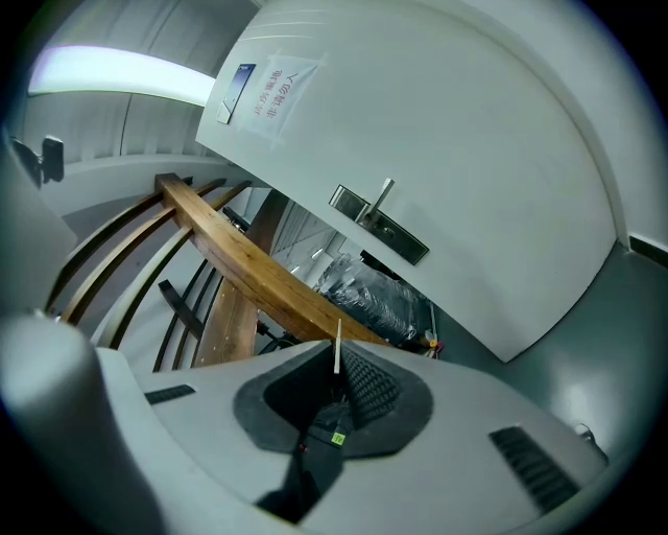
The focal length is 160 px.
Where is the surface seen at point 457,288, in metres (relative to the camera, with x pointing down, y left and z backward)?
(0.085, -0.424, -0.466)

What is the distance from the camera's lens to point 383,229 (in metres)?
0.470

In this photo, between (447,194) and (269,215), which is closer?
(447,194)

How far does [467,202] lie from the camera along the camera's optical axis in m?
0.356

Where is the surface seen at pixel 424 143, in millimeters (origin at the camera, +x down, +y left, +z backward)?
(-329, -241, -334)

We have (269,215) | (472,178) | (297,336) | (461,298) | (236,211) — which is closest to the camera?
(472,178)

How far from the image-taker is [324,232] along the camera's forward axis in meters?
4.661

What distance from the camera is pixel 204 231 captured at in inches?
23.53

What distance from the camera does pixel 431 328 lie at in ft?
3.953

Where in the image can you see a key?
(337, 347)

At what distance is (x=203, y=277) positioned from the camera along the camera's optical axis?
1.838 metres

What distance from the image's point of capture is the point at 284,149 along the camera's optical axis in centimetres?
46.1

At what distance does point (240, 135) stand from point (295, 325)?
0.820 metres

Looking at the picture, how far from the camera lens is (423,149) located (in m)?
0.342

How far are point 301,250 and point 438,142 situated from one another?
426.4 cm

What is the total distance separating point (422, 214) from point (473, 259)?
22.8 centimetres

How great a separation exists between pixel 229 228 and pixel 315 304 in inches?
22.69

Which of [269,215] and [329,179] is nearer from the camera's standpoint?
[329,179]
